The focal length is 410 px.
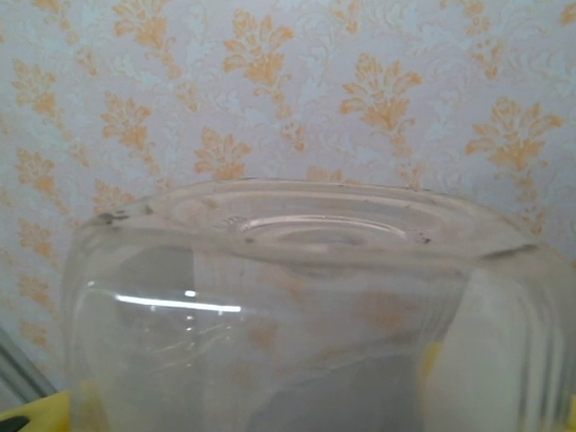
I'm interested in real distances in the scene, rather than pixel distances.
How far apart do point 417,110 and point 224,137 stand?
0.15 m

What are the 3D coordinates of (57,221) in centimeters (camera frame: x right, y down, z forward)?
(-25.3, 0.6, 46.2)

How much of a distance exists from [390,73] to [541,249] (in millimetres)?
165

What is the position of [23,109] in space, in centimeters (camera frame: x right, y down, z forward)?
(-25.1, -10.1, 40.1)

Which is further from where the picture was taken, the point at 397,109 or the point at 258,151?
the point at 258,151

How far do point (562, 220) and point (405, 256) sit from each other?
119 millimetres

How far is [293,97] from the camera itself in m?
0.30

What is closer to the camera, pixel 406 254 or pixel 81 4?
pixel 406 254

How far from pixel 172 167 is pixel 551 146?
299mm

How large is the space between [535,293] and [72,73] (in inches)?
16.02

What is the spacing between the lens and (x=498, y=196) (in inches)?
11.32

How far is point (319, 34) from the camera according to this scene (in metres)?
0.28

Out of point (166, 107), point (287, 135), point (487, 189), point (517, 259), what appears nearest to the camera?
point (517, 259)

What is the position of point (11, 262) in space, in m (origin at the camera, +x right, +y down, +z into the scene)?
(-0.349, 0.058, 0.532)

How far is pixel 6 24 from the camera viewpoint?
36.2cm

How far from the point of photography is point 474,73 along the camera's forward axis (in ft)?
0.84

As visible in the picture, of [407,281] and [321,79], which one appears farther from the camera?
[321,79]

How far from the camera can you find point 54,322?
0.57 metres

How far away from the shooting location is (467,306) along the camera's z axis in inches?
10.69

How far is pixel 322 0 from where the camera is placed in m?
0.27

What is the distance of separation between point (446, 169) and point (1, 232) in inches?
20.05

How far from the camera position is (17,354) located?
2.064ft

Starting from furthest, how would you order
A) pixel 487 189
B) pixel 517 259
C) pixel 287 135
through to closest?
1. pixel 287 135
2. pixel 487 189
3. pixel 517 259
